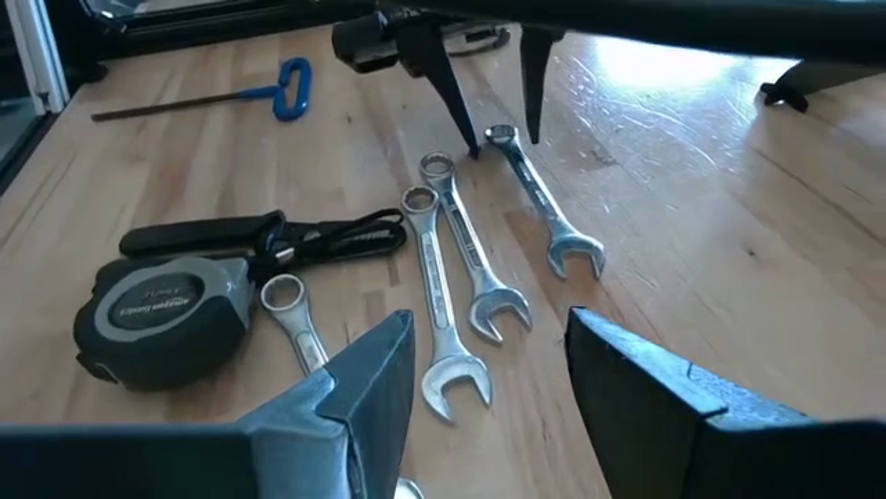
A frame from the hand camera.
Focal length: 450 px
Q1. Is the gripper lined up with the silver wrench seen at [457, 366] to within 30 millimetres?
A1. No

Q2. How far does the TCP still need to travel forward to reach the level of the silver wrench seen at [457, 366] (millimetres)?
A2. 67

